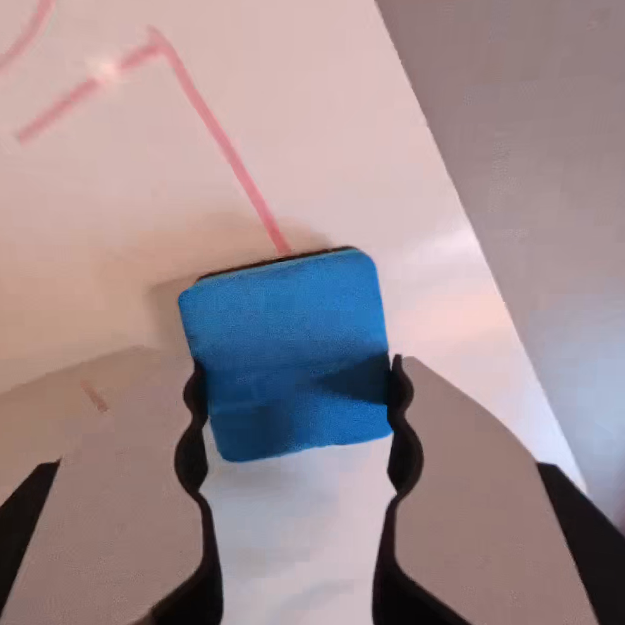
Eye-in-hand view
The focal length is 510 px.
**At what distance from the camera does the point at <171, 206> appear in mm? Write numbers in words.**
one hundred forty-five millimetres

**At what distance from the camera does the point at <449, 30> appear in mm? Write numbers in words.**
one hundred fifty-three millimetres

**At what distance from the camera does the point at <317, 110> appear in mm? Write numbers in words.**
one hundred forty-nine millimetres

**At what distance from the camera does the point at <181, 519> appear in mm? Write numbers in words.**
seventy-five millimetres

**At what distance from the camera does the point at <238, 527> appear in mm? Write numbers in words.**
one hundred fifty-nine millimetres

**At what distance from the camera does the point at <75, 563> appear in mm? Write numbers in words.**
sixty-seven millimetres

